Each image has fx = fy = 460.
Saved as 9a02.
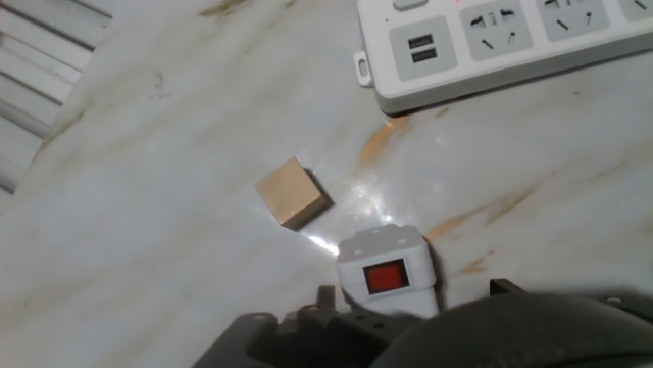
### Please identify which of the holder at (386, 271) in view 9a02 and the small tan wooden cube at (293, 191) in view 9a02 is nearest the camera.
The holder

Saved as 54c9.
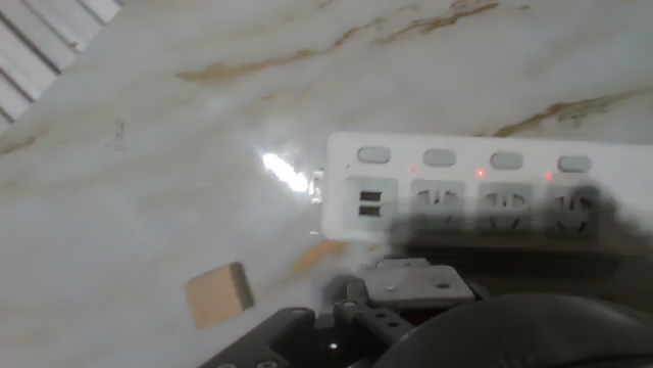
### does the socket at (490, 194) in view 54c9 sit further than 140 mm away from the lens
Yes

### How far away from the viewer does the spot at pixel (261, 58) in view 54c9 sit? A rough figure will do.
326 mm

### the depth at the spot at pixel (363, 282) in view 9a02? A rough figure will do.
208 mm

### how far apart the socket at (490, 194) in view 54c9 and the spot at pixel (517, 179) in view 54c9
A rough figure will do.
20 mm

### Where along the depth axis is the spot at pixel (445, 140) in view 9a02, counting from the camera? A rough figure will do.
289 mm

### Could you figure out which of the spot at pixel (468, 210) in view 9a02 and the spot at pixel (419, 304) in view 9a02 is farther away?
The spot at pixel (468, 210) in view 9a02

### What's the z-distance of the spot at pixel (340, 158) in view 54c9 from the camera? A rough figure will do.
291 mm

